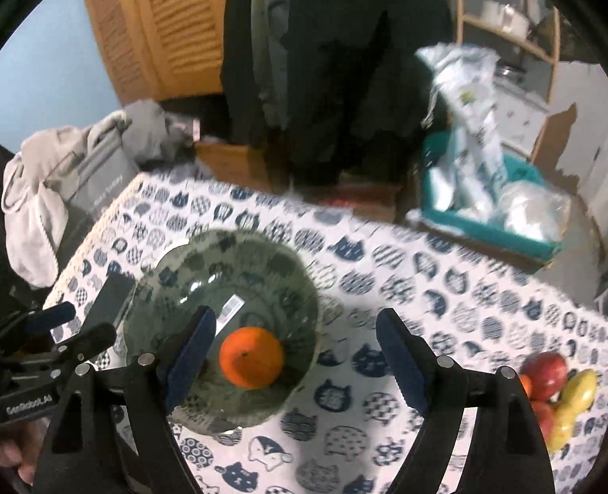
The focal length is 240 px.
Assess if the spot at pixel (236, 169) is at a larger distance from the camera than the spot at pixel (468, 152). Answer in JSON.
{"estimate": true}
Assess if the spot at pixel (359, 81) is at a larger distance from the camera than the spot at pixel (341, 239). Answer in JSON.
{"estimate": true}
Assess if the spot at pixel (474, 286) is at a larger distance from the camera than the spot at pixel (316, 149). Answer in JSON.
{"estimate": false}
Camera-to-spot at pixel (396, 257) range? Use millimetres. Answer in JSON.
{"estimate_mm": 289}
